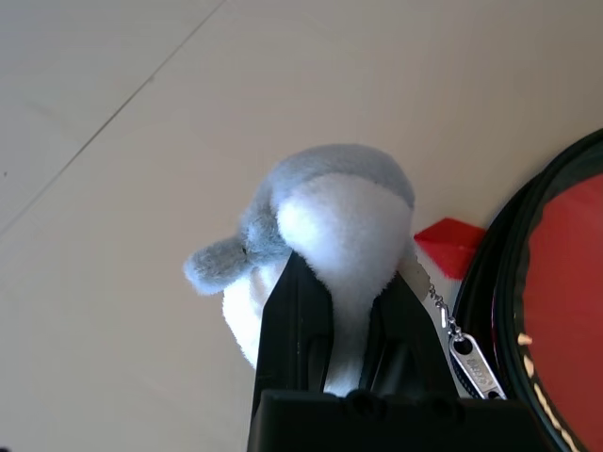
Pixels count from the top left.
**Question:** Point (x=258, y=282) — depth (cm)?
**Answer:** 12.1 cm

**Question:** Which object has the greater depth, point (x=317, y=254) or point (x=457, y=266)?
**Answer:** point (x=457, y=266)

**Question:** Given point (x=316, y=238) and point (x=418, y=416), return the one closer to the camera.
**Answer:** point (x=418, y=416)

